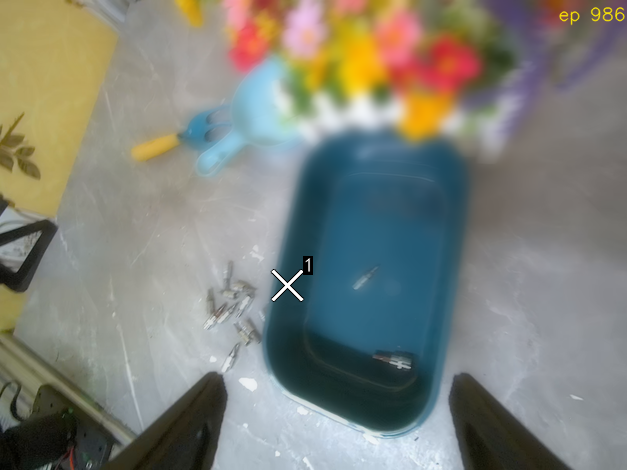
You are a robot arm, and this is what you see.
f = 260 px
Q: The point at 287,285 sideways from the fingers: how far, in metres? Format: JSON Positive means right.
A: {"right_m": -0.053}
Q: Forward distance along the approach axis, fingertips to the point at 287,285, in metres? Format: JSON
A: {"value_m": 0.173}
